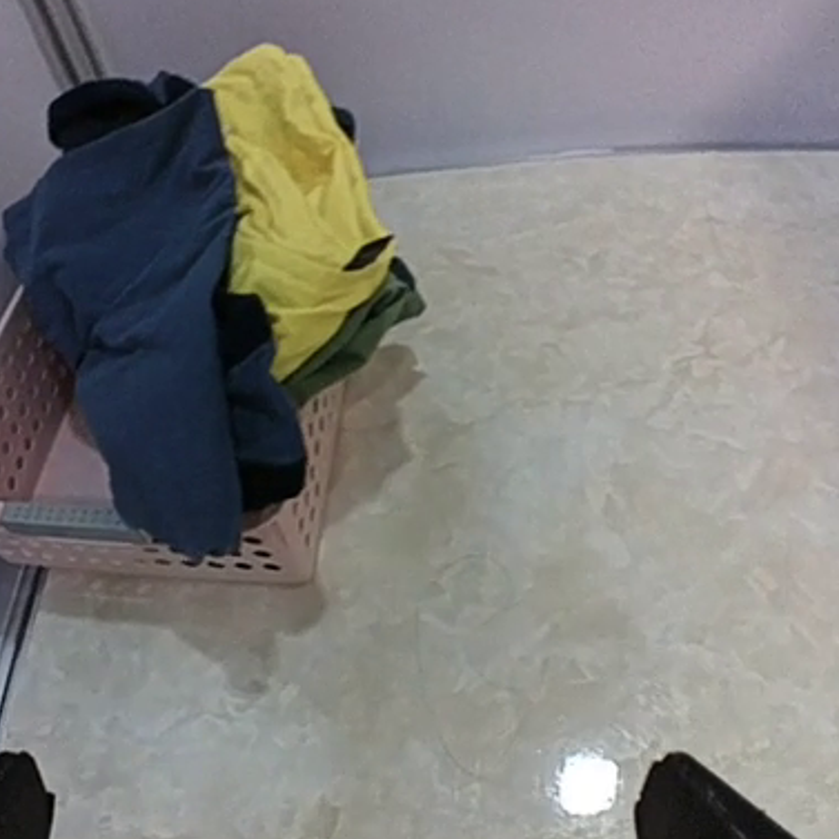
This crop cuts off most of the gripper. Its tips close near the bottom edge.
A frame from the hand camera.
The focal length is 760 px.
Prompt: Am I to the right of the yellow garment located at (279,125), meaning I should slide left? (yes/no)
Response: Yes.

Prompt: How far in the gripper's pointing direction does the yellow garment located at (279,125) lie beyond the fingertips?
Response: 15.2in.

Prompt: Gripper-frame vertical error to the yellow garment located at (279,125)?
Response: Up by 2.5in.

